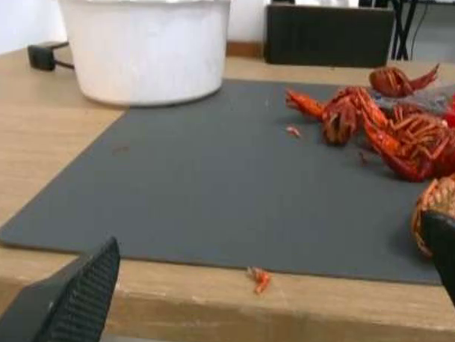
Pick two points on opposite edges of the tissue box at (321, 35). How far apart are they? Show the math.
Actual size ≈ 22.7 cm
Edges: (267, 33), (390, 39)
Size in pixels = sqrt((390 - 267)^2 + (39 - 33)^2) = 123 px
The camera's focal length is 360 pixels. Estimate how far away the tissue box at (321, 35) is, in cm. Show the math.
Distance = focal length * actual size / size in pixels = 360 * 22.7 / 123 = 66.4 cm
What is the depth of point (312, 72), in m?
0.620
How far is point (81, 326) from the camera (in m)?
0.096
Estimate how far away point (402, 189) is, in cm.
27.2
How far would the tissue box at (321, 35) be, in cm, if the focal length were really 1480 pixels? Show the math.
Distance = focal length * actual size / size in pixels = 1480 * 22.7 / 123 = 273.1 cm
